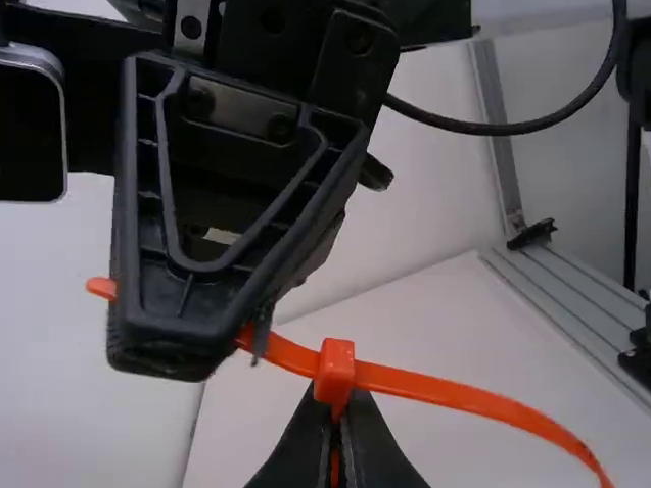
> Which is the far one, point (197, 242) or point (26, 272)?
Point (26, 272).
> Which is the far one, point (168, 462) or point (506, 152)?
Point (506, 152).
> Which is the far one, point (580, 330) or point (449, 138)?
Point (449, 138).
> how far between point (26, 272) and point (358, 191)
About 23.7 in.
> I want to know how far point (197, 242) is from point (449, 138).
About 32.0 in.
> Please estimate how far point (506, 152) lies from point (580, 330).
About 16.2 in.
> Depth reading at point (358, 191)?
About 34.5 in.
